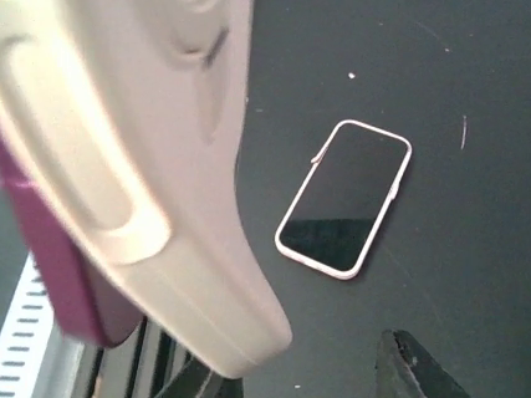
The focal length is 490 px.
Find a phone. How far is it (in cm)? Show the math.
Position in the image: (326, 230)
Endpoints: (306, 178), (383, 215)
Apparent span = sqrt((383 - 306)^2 + (215 - 178)^2) = 85 px
Actual span ≈ 7.8 cm
Distance from the camera = focal length * actual span / apparent span = 490 * 7.8 / 85 = 45.0 cm
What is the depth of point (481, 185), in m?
0.44
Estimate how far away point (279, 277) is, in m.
0.40
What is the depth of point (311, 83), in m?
0.52
